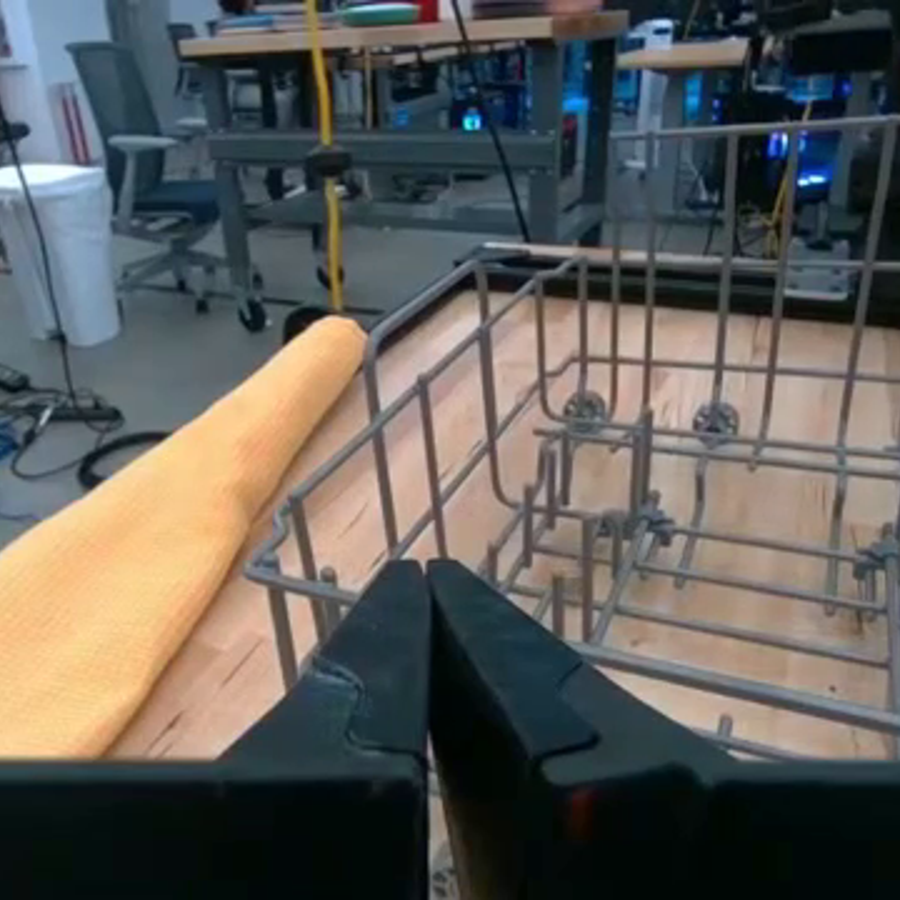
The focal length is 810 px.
Query: Relative to the TCP, is the folded orange cloth seen at 28,623 off to the right? Yes or no?
Result: No
Query: How far ahead of the fingertips is the folded orange cloth seen at 28,623, measured along the gripper's pointing direction?
Result: 7.2 inches
Query: I'm the arm. In my wrist camera, how far is the folded orange cloth seen at 28,623 above or below where I'm pointing?
Result: 4.5 inches down
